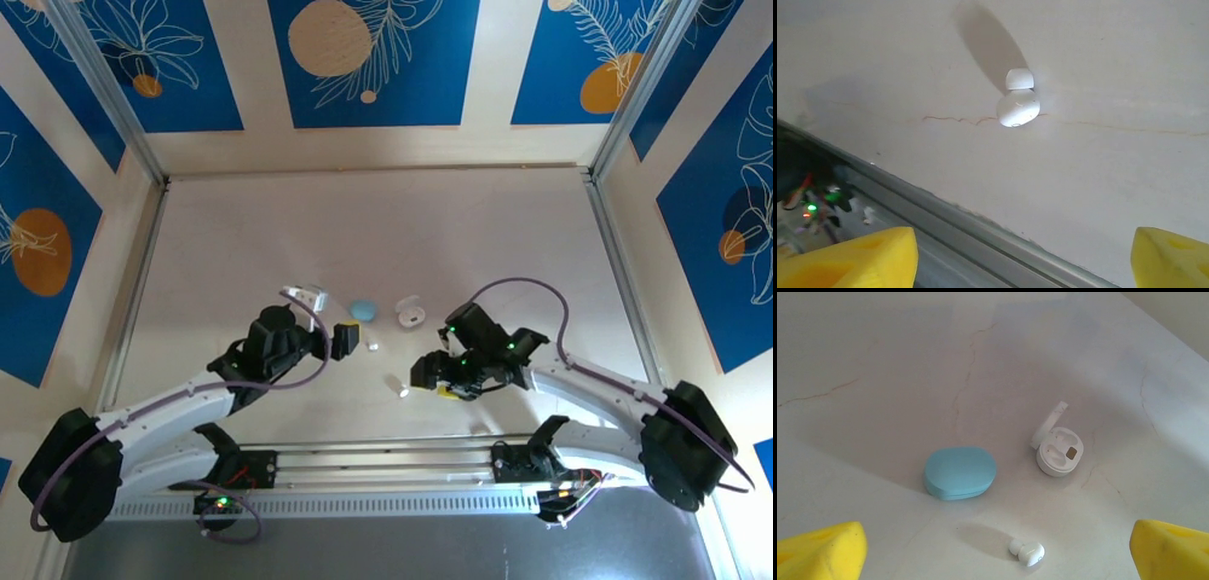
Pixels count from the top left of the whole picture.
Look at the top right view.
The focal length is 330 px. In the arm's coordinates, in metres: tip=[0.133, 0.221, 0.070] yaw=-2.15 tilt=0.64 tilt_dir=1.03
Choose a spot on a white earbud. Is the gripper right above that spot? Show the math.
White earbud: pixel (1018, 102)
Going straight down, the gripper lands at: (1111, 153)
Gap right in the picture ≈ -0.038 m
Gap up in the picture ≈ 0.017 m
Picture right, in the arm's axes = (cos(yaw), sin(yaw)) = (cos(-2.15), sin(-2.15)) = (-0.547, -0.837)
Picture up, in the arm's axes = (-sin(yaw), cos(yaw)) = (0.837, -0.547)
Move = gap right × picture right + gap up × picture up = -0.038 × (-0.547, -0.837) + 0.017 × (0.837, -0.547) = (0.035, 0.023) m
New position = tip + move = (0.133, 0.221) + (0.035, 0.023) = (0.168, 0.244) m
Distance to move = √(0.035² + 0.023²) = 0.042 m
Lined up (within 0.02 m)? 0.042 ≥ 0.02, so no
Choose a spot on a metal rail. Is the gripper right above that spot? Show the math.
Metal rail: pixel (1005, 262)
Going straight down, the gripper lands at: (1111, 153)
Gap right in the picture ≈ -0.060 m
Gap up in the picture ≈ -0.110 m
Picture right, in the arm's axes = (cos(yaw), sin(yaw)) = (cos(-2.15), sin(-2.15)) = (-0.547, -0.837)
Picture up, in the arm's axes = (-sin(yaw), cos(yaw)) = (0.837, -0.547)
Move = gap right × picture right + gap up × picture up = -0.060 × (-0.547, -0.837) + (-0.110) × (0.837, -0.547) = (-0.059, 0.110) m
New position = tip + move = (0.133, 0.221) + (-0.059, 0.110) = (0.074, 0.331) m
Distance to move = √((-0.059)² + 0.110²) = 0.125 m
Lined up (within 0.02 m)? 0.125 ≥ 0.02, so no
